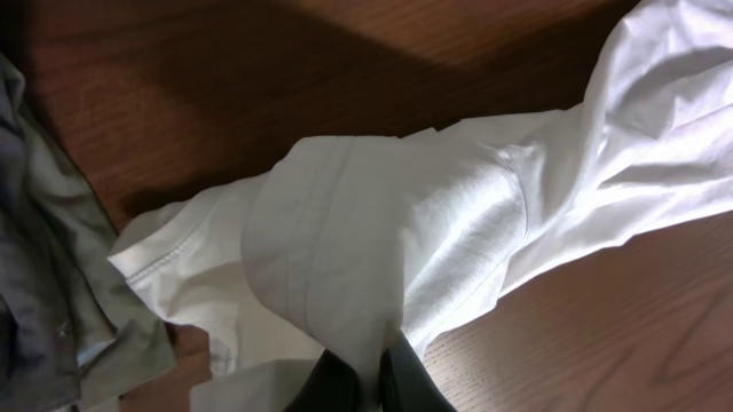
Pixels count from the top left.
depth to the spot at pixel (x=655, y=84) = 27.0 centimetres
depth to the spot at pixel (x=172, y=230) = 21.0 centimetres
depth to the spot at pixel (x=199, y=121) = 23.6 centimetres
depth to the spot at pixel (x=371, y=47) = 25.3 centimetres
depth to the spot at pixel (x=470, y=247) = 23.1 centimetres
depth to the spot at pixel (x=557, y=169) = 24.5 centimetres
